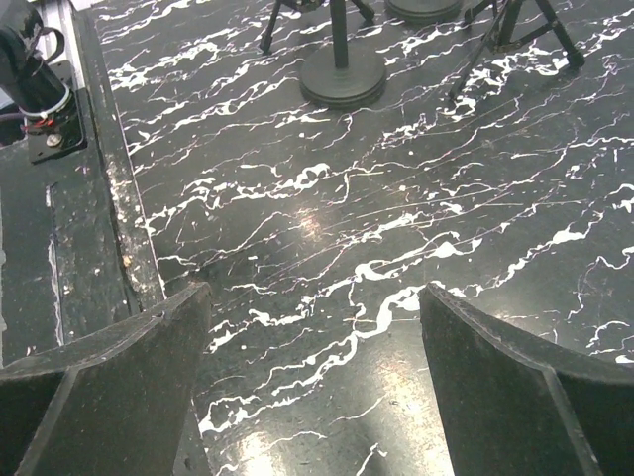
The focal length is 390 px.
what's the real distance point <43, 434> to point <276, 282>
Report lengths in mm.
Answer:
Around 301 mm, point to point.
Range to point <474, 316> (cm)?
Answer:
The camera is 10.7 cm from point <474, 316>.
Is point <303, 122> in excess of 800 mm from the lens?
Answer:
No
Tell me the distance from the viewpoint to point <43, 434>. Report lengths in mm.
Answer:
Estimated at 60 mm.
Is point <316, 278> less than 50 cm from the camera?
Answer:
Yes
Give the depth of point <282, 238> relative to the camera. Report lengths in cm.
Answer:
Around 38.4 cm.
